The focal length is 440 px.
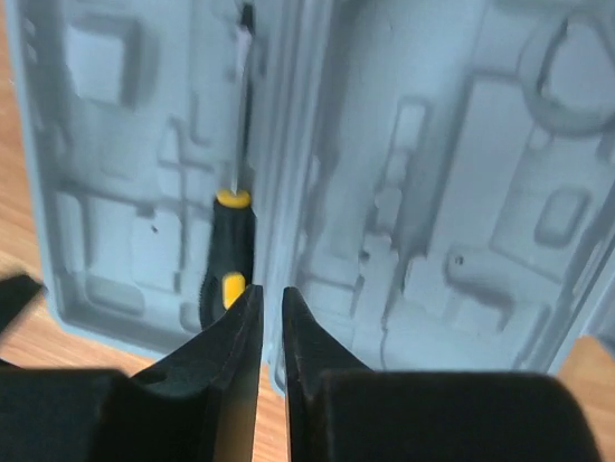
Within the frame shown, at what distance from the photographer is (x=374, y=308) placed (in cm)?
20.3

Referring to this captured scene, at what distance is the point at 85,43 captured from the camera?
0.176m

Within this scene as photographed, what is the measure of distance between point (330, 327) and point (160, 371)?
0.139 m

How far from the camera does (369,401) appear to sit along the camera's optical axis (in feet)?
0.105

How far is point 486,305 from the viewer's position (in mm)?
192

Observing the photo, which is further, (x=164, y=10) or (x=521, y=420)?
(x=164, y=10)

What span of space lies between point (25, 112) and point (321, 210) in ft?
0.457

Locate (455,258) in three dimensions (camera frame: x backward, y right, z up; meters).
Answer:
(-0.180, 0.061, -0.012)

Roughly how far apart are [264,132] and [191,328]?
0.122 m

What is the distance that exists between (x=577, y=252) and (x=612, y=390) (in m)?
0.082

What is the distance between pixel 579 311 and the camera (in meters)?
0.177

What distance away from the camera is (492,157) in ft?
0.548

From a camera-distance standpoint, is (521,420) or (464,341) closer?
(521,420)

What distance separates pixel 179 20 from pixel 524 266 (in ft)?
0.572

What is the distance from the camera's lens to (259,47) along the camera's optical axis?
16.8 centimetres

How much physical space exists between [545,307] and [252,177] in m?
0.137

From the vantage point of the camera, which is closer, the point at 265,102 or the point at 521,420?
the point at 521,420

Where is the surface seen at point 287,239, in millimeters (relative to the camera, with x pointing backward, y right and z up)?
(-187, -9, -4)

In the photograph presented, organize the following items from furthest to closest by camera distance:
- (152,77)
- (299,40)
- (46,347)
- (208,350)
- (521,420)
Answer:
(46,347), (152,77), (299,40), (208,350), (521,420)

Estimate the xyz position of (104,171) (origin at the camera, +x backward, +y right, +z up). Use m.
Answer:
(-0.212, -0.101, 0.029)

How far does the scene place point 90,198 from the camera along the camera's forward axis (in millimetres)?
220

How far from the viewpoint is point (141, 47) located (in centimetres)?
18.4

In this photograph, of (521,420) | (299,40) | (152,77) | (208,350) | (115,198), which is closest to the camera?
(521,420)
